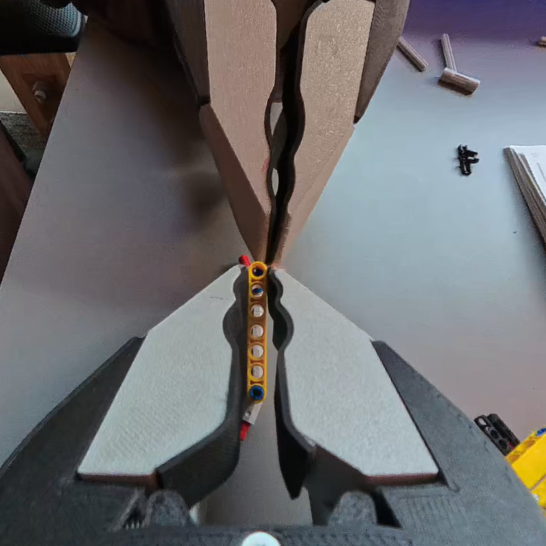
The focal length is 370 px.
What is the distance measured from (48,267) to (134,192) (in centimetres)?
5.7

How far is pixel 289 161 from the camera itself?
14.5 cm

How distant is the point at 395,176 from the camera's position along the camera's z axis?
0.716 feet

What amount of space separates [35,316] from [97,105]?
0.132 meters

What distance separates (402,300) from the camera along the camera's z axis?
18.2 cm

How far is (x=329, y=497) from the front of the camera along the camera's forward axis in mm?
67

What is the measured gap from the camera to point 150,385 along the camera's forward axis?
79 mm

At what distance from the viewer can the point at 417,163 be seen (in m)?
0.225

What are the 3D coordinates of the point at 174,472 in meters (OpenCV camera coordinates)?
(-0.017, 0.035, 0.061)

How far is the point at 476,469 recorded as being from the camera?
0.064m

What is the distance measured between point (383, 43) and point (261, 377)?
132 millimetres

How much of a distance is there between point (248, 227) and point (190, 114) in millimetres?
113

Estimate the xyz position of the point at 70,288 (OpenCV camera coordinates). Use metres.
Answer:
(-0.095, 0.008, 0.167)

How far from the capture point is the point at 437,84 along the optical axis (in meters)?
0.258

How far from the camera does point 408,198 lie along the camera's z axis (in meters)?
0.212

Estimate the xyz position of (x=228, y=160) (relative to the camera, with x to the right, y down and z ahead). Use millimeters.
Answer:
(-17, -41, 140)
